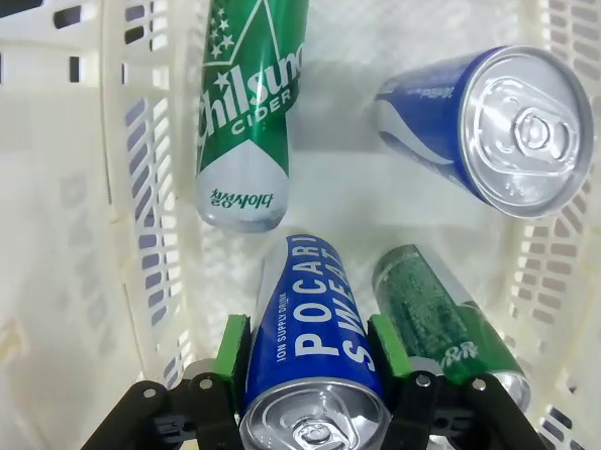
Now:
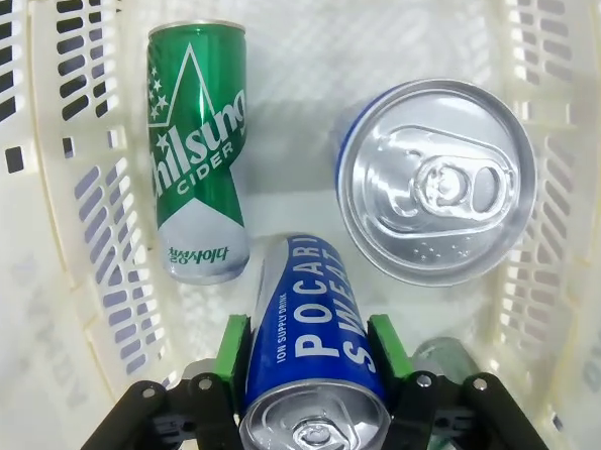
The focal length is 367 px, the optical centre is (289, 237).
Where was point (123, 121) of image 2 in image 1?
[169, 62]
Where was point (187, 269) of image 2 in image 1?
[227, 214]
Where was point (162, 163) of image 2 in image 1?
[218, 102]
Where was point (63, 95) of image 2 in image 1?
[127, 18]
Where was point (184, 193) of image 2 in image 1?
[239, 133]
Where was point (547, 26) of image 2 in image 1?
[578, 30]
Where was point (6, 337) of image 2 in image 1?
[47, 262]
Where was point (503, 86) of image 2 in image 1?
hidden
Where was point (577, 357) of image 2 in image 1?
[593, 319]
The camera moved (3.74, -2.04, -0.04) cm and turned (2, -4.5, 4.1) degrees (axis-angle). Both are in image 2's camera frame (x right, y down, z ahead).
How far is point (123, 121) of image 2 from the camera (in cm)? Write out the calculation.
Same point in image 1: (169, 62)
Lens distortion: too large to triangulate
Depth by eye ≈ 19.8 cm
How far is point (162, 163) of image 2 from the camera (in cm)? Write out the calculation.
Same point in image 1: (218, 102)
Lens distortion: too large to triangulate
Depth by eye ≈ 17.0 cm
